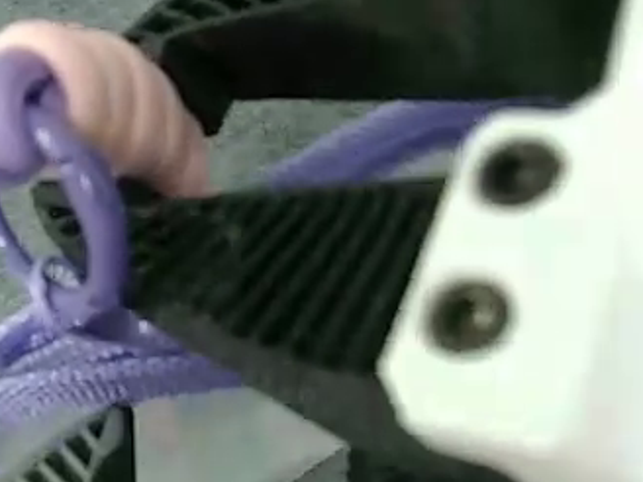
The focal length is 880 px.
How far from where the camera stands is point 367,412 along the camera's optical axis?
71mm

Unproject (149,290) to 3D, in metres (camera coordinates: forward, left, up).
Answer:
(0.092, 0.018, -0.005)

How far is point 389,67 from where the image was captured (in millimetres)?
107

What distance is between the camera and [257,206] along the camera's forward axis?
90 millimetres

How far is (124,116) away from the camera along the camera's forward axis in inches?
3.86

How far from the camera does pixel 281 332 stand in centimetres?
8.1

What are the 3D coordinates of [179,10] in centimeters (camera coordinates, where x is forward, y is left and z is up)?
(11.4, 1.8, 3.0)

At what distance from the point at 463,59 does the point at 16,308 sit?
29.6cm

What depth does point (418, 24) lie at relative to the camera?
99 mm

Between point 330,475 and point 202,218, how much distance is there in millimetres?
249

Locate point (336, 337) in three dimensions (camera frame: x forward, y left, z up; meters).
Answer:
(0.076, -0.001, -0.008)

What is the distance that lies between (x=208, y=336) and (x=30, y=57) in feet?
0.108

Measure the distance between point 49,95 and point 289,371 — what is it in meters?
0.037

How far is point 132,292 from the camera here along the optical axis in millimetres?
93

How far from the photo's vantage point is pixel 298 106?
40.5 cm

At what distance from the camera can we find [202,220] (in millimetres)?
94
